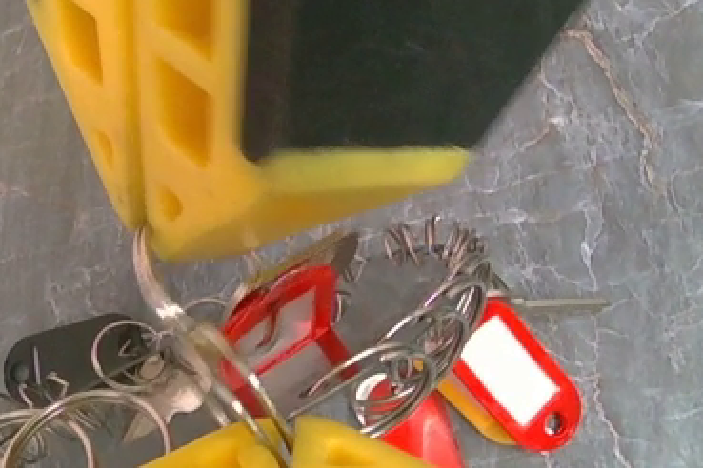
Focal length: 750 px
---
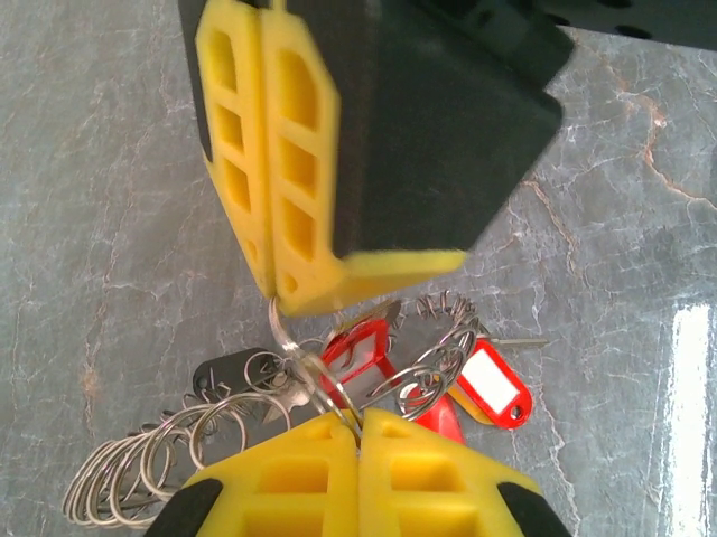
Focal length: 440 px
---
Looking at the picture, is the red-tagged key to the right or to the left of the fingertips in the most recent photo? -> right
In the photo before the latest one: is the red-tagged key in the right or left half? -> right
